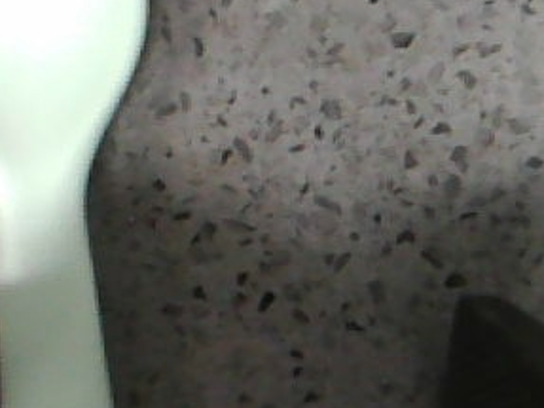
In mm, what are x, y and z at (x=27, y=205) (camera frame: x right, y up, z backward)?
(-32, 0, -119)

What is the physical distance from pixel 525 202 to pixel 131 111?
0.056m

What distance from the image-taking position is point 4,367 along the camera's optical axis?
123mm

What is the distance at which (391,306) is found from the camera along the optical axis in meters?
0.134

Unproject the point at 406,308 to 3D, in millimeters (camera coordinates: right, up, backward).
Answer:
(18, -14, -134)

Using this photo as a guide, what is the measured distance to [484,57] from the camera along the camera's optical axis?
133 millimetres

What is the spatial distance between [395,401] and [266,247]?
27mm

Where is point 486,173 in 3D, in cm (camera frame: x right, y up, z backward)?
(2.9, 0.4, -13.4)

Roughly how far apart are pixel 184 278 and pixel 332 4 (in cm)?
4.4

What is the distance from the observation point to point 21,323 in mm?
121

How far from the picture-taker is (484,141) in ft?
0.438

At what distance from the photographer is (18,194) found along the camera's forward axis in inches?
4.70

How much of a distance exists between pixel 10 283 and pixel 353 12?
0.060m

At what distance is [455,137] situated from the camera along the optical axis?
133mm

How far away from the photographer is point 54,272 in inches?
4.74

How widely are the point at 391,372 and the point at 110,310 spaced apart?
0.131 feet

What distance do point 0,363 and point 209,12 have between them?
0.182ft

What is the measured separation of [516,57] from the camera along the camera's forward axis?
13.3 cm
